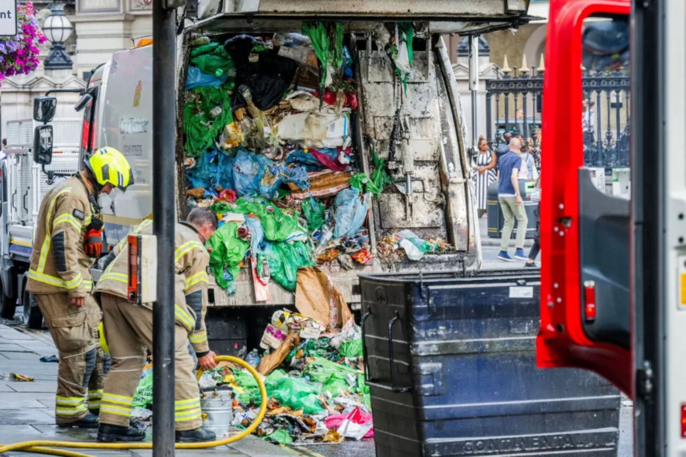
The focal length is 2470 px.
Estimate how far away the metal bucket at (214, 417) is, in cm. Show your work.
Edges: (217, 389), (217, 439)
Actual size ≈ 30.6 cm
Apparent size = 439 − 389 = 50 px
Distance from the camera = focal length × actual size ÷ apparent size = 2470 × 30.6 ÷ 50 = 1511.6 cm
